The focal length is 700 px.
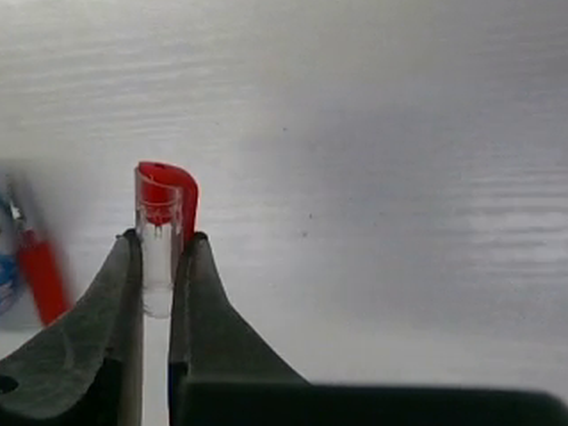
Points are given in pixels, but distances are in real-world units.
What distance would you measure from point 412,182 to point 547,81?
0.141 ft

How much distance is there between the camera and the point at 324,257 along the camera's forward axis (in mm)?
213

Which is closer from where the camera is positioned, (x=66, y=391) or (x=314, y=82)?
(x=66, y=391)

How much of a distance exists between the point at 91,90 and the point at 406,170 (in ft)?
0.306

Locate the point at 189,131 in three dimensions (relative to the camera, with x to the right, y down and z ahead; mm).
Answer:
(-28, -24, 201)

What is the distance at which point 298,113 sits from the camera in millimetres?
195

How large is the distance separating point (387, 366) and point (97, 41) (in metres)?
0.132

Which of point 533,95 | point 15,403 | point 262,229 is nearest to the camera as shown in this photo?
point 15,403

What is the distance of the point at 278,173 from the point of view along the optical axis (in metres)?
0.204

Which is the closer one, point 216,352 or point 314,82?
point 216,352

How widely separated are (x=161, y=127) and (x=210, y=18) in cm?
3.5

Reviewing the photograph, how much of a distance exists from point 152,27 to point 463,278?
114 mm

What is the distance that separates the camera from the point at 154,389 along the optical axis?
0.239 feet

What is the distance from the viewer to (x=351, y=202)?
20.5 centimetres

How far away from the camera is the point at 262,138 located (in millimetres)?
200

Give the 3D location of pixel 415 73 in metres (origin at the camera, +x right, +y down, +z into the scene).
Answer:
(0.034, -0.037, 0.188)

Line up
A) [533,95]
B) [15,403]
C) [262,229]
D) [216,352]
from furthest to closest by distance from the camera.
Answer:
[262,229], [533,95], [216,352], [15,403]

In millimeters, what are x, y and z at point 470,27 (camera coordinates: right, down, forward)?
(47, -47, 182)

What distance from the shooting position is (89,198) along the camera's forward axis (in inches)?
8.44

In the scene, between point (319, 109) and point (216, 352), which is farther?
point (319, 109)

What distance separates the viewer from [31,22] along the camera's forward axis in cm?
19.2

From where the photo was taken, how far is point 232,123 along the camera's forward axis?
19.9cm

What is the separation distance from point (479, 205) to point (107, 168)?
0.354ft
